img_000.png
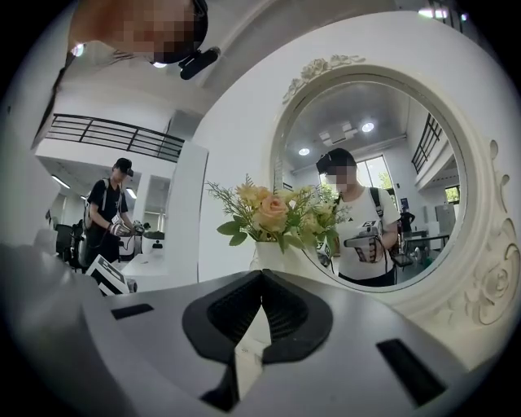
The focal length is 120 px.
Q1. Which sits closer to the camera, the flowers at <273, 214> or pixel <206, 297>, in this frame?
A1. Of the flowers at <273, 214> and pixel <206, 297>, the camera is closer to pixel <206, 297>.

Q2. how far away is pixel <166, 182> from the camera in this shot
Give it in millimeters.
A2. The z-distance from the camera to pixel <166, 182> is 2702 millimetres.

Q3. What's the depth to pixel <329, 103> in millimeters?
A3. The photo places pixel <329, 103> at a depth of 287 millimetres.

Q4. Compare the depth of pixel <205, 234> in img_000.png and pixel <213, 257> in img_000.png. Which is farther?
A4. Of the pair pixel <205, 234> in img_000.png and pixel <213, 257> in img_000.png, the one farther out is pixel <205, 234> in img_000.png.

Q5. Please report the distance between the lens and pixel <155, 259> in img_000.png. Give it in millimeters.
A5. The range from the camera to pixel <155, 259> in img_000.png is 1067 millimetres.

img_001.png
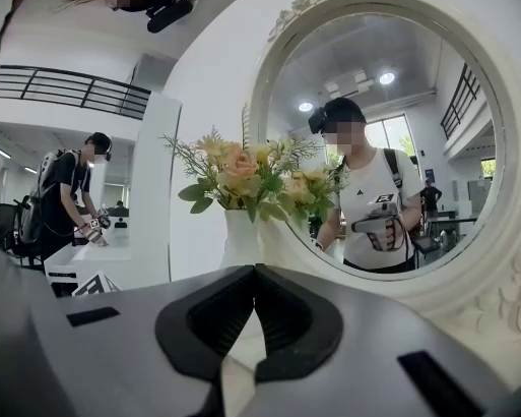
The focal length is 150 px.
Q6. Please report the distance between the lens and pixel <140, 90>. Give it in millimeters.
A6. The distance between the lens and pixel <140, 90> is 2229 millimetres.

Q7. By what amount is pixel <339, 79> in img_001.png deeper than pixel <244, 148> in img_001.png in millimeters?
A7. The depth gap between pixel <244, 148> in img_001.png and the farther pixel <339, 79> in img_001.png is 61 millimetres.

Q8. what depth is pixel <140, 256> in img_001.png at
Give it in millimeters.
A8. The estimated depth of pixel <140, 256> in img_001.png from the camera is 787 millimetres.

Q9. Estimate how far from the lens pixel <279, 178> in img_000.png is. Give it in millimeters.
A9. Pixel <279, 178> in img_000.png appears at a camera distance of 366 millimetres.

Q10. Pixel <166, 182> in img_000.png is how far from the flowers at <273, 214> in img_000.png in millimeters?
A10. The segment joining the flowers at <273, 214> in img_000.png and pixel <166, 182> in img_000.png has a length of 3604 millimetres.

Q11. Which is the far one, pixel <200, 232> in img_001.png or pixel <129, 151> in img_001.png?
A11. Ranking pixel <200, 232> in img_001.png and pixel <129, 151> in img_001.png by depth, the farther comes out as pixel <129, 151> in img_001.png.

